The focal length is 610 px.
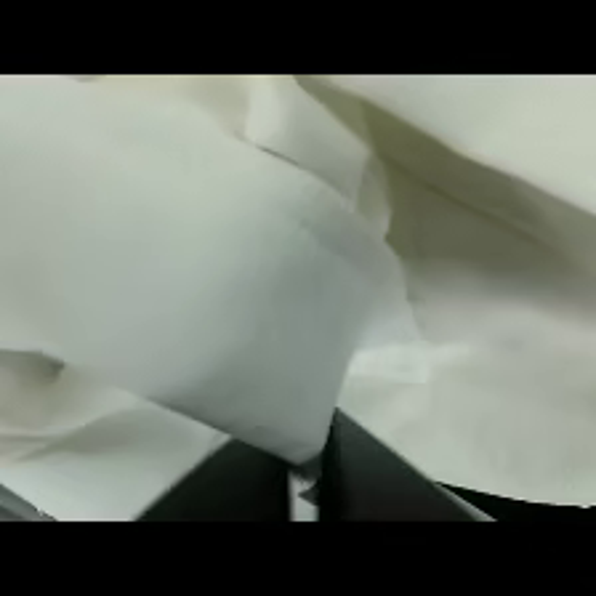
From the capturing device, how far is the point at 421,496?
0.115 meters

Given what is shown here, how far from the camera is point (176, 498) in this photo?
11.3 centimetres

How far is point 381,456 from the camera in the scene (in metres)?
0.138
